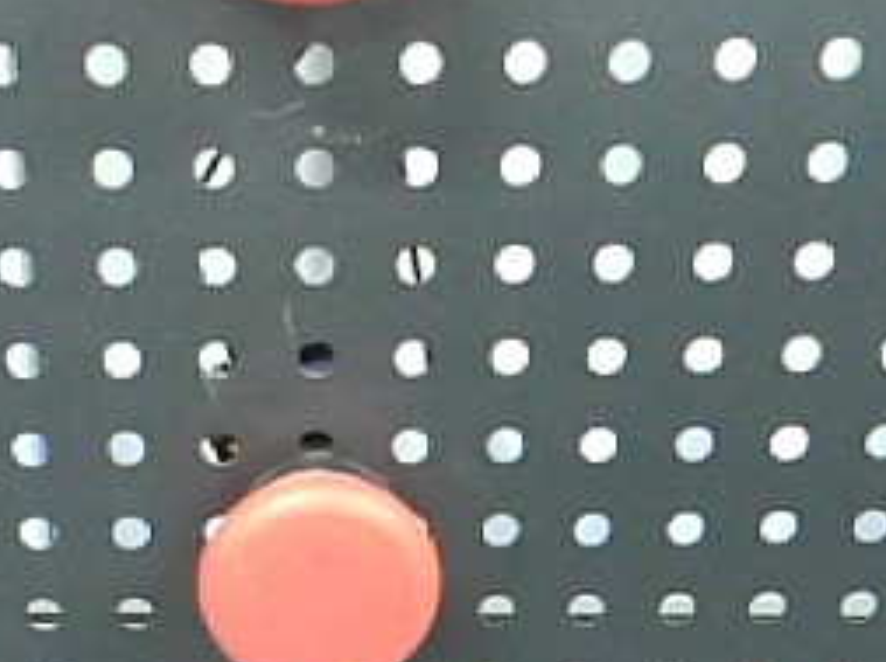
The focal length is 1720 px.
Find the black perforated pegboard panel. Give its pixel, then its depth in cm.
(663, 621), 30.0 cm
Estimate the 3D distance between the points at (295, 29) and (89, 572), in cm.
9.8
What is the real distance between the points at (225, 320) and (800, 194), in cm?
9.2
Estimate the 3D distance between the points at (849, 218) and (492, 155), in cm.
5.8
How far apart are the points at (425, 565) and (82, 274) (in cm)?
7.1
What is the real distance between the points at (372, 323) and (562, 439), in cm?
3.7
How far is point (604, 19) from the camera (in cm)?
25.7
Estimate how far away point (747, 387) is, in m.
0.281
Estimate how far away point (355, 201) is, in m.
0.268
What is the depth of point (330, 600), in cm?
27.3
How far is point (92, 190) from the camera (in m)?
0.267
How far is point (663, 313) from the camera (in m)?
0.276
